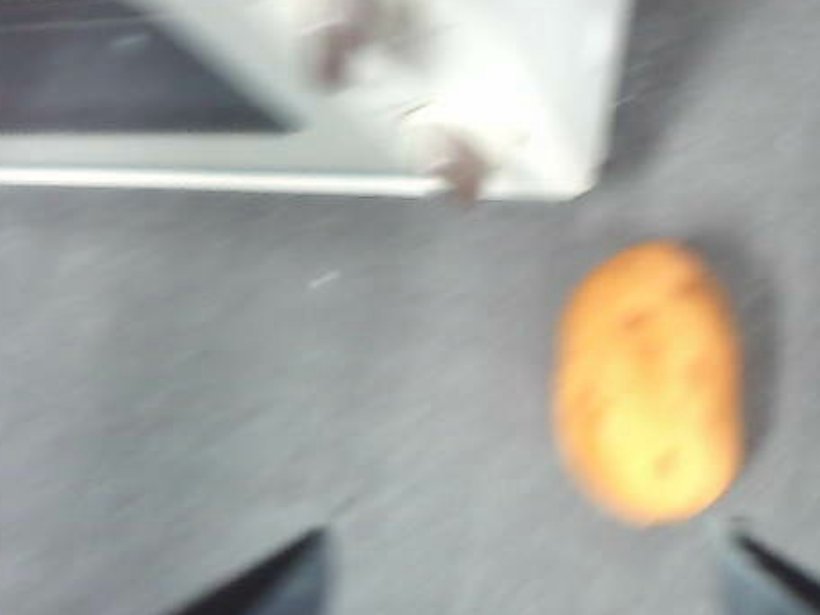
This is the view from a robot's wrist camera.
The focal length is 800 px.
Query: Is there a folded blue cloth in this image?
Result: no
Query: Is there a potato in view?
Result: yes
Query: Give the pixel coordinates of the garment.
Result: can't see any garment
